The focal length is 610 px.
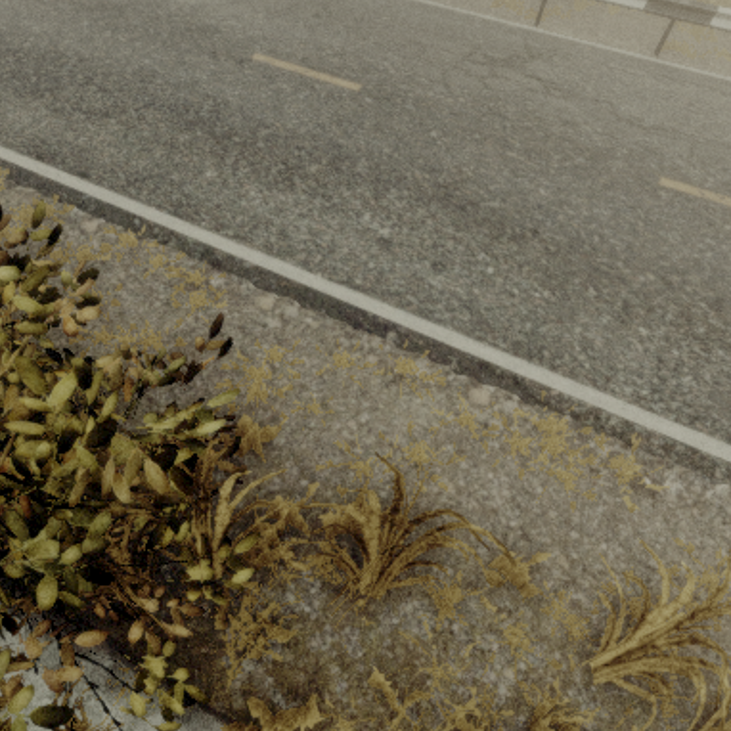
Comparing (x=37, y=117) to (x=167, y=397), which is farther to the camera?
(x=37, y=117)

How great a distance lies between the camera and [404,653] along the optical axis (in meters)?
4.58

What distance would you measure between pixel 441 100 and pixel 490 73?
1227 millimetres

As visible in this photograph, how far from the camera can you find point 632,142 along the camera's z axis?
8537mm

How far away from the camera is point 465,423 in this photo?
5.72m

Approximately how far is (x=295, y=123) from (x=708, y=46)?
7.93 meters

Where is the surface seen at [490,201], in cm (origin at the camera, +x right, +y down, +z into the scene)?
(144, -196, 743)

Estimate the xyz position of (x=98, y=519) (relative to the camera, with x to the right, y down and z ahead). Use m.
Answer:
(-1.16, 0.67, 2.56)

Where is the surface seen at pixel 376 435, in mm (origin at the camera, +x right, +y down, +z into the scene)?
(65, 615, 5611)

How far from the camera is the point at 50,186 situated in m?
6.86

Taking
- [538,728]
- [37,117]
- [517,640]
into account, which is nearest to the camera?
[538,728]

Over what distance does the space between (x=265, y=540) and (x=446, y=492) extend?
1654mm

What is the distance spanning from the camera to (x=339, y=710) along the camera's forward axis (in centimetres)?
435

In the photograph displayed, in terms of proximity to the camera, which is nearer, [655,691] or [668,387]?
[655,691]

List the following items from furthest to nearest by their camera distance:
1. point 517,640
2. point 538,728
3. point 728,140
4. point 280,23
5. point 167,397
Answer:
point 280,23
point 728,140
point 167,397
point 517,640
point 538,728

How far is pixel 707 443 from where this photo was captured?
5892 mm

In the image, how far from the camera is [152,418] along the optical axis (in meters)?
2.88

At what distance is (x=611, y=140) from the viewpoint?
851 centimetres

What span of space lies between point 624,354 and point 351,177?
3.62m

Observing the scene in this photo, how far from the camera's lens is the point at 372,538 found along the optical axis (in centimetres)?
392

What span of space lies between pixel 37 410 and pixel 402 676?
3330 mm

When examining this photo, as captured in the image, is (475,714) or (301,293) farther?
(301,293)

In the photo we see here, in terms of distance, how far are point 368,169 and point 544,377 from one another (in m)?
3.36
